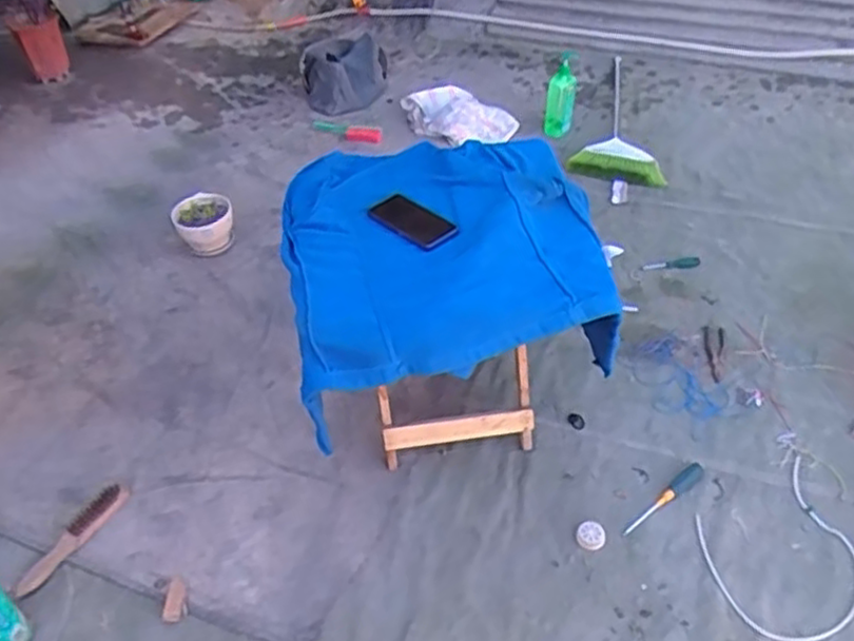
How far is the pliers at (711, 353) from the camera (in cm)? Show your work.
Edge pixels: (718, 327), (718, 383)
Actual size across the view ≈ 11.9 cm
Size in the image = 383 - 327 = 56 px
Focal length ≈ 740 px
Depth = focal length · actual size / size in the image = 740 · 11.9 / 56 = 157.2 cm
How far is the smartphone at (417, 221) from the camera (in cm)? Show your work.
Edge pixels: (377, 203), (445, 240)
Actual size across the view ≈ 12.9 cm
Size in the image = √((445 - 377)² + (240 - 203)²) = 77 px
Depth = focal length · actual size / size in the image = 740 · 12.9 / 77 = 124.0 cm
